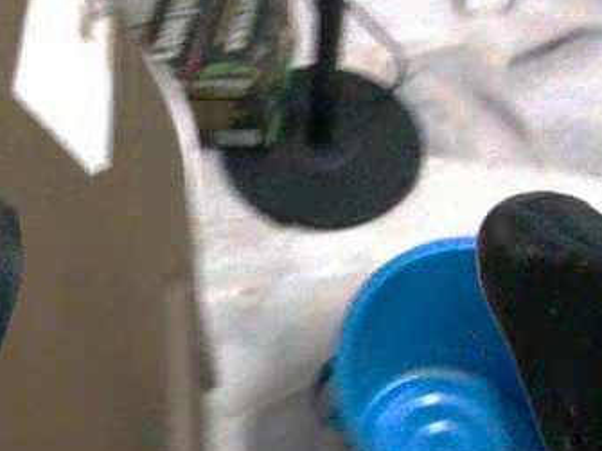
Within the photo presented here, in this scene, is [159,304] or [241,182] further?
[241,182]

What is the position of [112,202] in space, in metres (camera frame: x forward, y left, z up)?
(0.275, 0.073, 0.009)

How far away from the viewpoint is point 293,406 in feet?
2.813

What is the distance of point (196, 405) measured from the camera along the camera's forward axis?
30.6 centimetres

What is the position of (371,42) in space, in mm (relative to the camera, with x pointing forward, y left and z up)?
(1151, -106, 285)

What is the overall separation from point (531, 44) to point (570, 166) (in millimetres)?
231

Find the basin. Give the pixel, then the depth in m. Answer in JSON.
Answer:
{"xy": [433, 403], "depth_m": 0.851}

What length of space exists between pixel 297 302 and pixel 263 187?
6.58 inches

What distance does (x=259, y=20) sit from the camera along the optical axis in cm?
96.1

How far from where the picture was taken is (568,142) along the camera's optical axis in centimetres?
105.9

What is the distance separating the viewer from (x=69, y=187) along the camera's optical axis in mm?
241

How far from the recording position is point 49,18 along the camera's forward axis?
0.253m

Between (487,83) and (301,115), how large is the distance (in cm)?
28.6

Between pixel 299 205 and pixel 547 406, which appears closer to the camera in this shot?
pixel 547 406

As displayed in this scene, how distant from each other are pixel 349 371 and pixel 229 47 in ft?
1.546

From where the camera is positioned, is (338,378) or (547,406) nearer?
(547,406)

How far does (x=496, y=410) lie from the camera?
0.841 meters

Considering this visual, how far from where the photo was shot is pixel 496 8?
119.9cm
